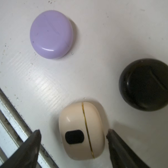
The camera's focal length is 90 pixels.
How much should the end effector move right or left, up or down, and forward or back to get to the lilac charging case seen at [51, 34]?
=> 2.1 centimetres left, 8.5 centimetres up, 4.7 centimetres forward
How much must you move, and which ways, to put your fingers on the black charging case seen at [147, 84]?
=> 7.0 centimetres right, 4.6 centimetres up, 1.5 centimetres forward
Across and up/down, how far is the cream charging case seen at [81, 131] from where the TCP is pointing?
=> 0.8 centimetres right, 0.5 centimetres up
